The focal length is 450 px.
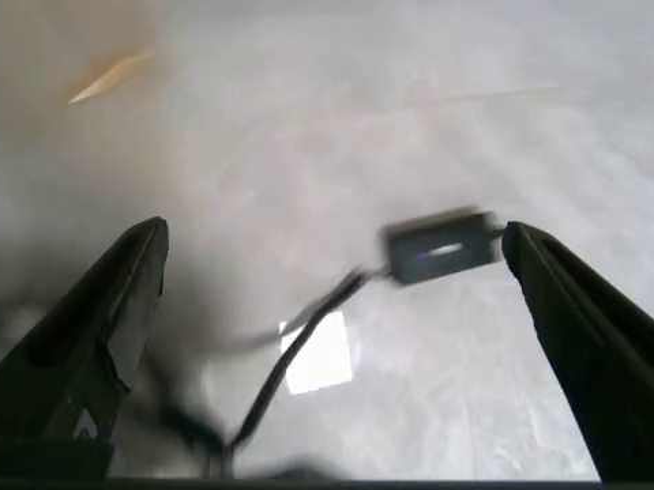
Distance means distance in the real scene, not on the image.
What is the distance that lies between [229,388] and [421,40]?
0.727 m

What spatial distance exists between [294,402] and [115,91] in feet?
2.019

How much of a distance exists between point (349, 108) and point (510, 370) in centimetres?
58.3

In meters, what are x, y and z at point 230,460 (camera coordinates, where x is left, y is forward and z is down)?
(0.169, 0.779, 0.381)

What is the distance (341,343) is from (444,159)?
39.0 cm

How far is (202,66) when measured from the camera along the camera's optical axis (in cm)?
75.0

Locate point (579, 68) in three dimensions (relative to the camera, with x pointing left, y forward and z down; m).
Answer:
(-0.496, 0.891, -0.347)

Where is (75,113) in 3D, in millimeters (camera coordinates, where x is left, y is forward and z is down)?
(410, 707, -215)

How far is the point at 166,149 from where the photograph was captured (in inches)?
29.18

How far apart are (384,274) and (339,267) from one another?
8.5 centimetres

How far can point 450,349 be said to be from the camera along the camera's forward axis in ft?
2.782

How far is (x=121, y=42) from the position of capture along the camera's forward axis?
2.355ft

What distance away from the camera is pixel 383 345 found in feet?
2.707

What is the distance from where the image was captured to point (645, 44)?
36.33 inches

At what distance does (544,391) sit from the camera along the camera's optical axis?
0.882m

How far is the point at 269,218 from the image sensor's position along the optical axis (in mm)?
781

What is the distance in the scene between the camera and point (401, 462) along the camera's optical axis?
2.735 feet

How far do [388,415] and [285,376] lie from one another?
0.208 meters
